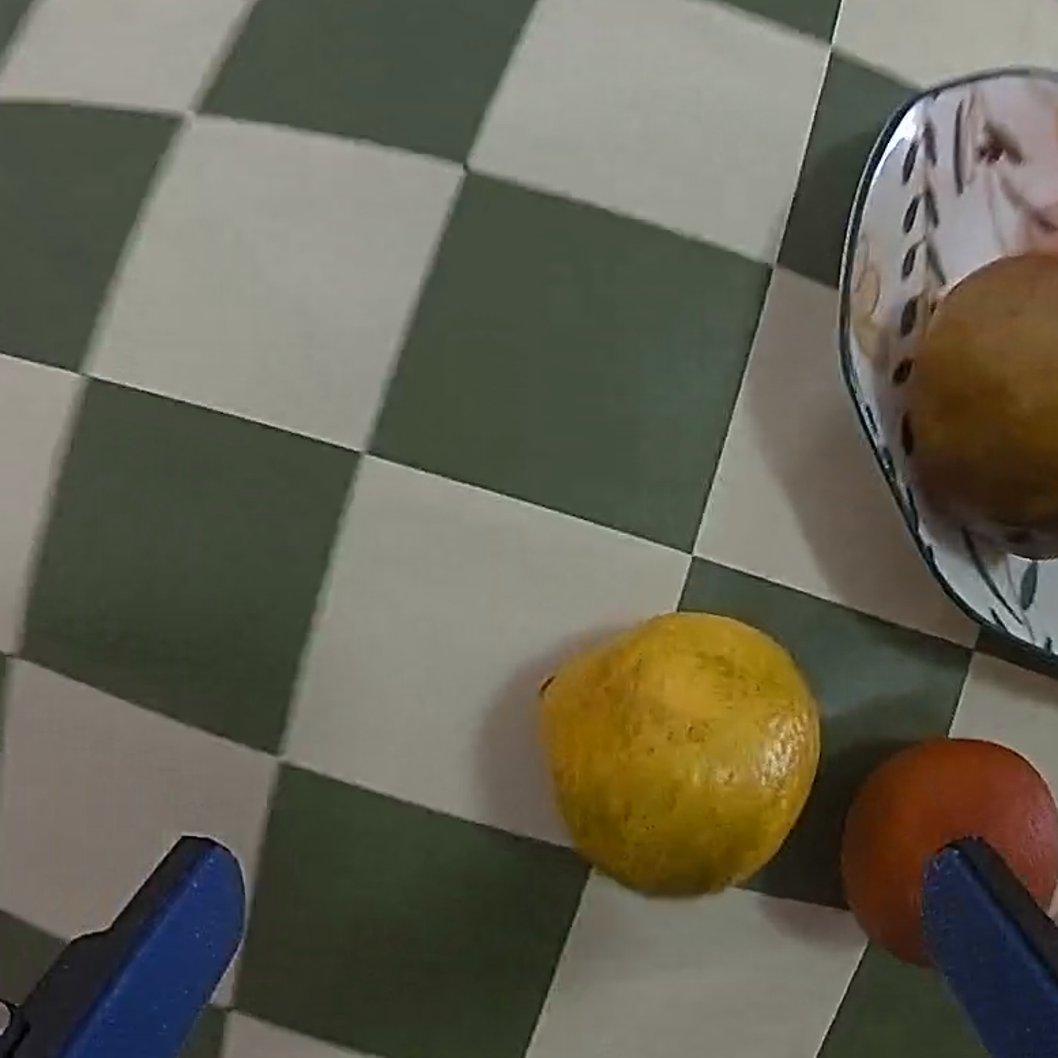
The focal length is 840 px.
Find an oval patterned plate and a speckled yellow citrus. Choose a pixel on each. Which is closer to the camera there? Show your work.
Oval patterned plate: at (983, 169), depth ≈ 18.2 cm
Speckled yellow citrus: at (681, 734), depth ≈ 14.5 cm
Depths: 14.5 < 18.2
Closer: speckled yellow citrus
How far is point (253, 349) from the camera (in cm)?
18.5
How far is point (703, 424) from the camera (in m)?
0.19
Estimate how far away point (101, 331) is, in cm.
18.2
